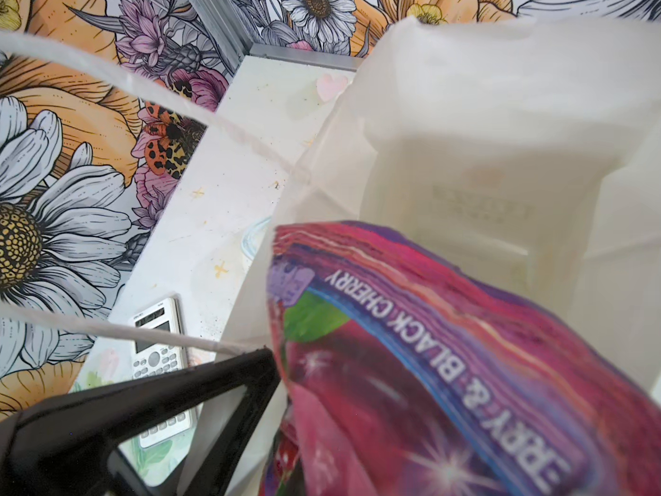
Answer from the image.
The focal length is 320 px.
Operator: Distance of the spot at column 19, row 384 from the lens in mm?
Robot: 477 millimetres from the camera.
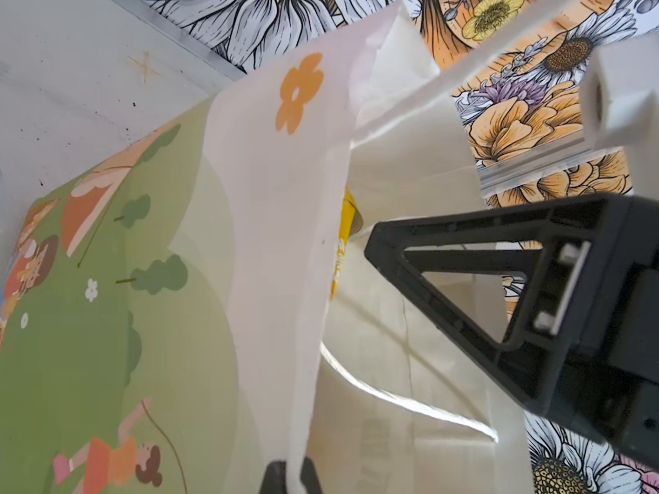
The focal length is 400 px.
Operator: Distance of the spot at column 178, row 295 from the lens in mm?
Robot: 123 millimetres from the camera.
